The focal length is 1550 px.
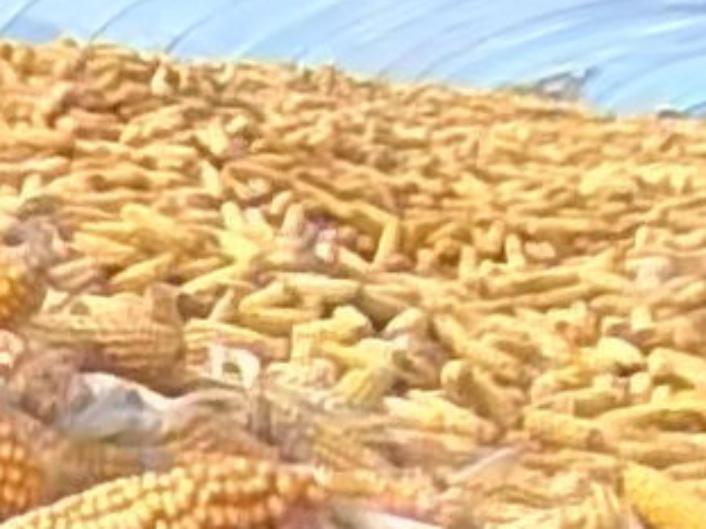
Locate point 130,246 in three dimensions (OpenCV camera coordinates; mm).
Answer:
(-402, -33, 2799)

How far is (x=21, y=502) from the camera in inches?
21.47

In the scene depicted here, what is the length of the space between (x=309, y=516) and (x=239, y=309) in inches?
84.80

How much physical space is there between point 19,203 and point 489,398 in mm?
902

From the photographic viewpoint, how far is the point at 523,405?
113.51 inches

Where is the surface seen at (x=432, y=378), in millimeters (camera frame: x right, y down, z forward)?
(140, 200, 2739)

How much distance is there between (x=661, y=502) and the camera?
1.358 m

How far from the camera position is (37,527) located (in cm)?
51.7

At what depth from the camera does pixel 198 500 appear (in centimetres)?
53.3

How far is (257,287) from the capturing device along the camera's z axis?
2.790m

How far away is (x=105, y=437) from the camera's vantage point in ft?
2.032

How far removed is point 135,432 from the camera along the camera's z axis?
0.637m

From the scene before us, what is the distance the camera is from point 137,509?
52.7 centimetres

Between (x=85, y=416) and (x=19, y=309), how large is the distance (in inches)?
3.44

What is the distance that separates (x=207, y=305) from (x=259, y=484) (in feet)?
7.090

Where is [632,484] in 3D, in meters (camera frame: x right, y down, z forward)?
(0.252, 0.199, 1.409)
